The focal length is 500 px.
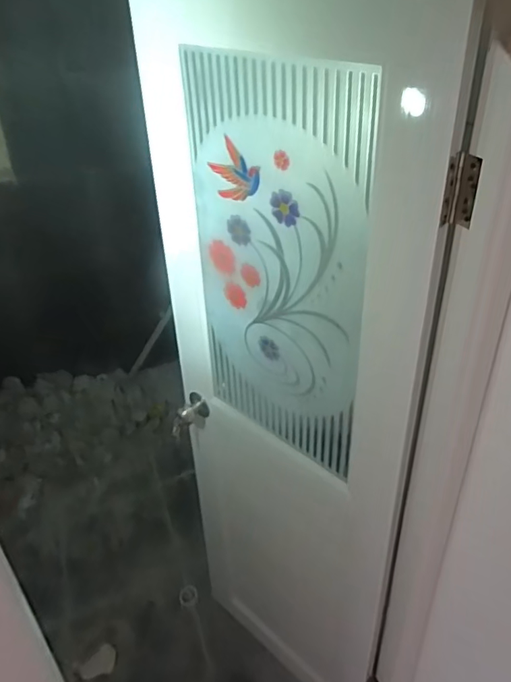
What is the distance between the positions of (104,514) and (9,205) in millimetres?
1350

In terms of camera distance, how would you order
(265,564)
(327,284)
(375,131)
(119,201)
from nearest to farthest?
(375,131) → (327,284) → (265,564) → (119,201)

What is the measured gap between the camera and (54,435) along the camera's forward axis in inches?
95.76

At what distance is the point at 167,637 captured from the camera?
179.6cm

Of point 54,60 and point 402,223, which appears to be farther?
point 54,60

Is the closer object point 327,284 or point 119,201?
point 327,284

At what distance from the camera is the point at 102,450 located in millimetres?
2368

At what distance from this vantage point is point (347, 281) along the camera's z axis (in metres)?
0.79

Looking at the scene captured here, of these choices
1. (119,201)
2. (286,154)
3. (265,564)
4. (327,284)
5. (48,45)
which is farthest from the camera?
(119,201)

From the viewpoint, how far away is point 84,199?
7.628ft

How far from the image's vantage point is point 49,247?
2406mm

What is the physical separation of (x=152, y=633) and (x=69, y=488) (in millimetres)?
715

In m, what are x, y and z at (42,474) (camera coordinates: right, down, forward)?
(-0.899, 0.552, 2.349)

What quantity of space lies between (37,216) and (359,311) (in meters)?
1.97

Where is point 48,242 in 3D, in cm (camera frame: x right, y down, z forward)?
(-95.2, -46.9, 239.1)

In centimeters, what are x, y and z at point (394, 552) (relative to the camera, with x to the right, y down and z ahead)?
(29.8, 44.1, 110.8)

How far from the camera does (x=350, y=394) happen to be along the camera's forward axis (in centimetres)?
91.6

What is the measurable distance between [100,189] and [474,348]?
2.05 m

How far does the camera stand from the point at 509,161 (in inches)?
20.22

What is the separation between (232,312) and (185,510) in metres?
1.31

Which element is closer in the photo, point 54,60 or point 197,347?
point 197,347

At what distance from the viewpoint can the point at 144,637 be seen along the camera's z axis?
1.80m

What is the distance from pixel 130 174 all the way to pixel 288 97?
1.77m
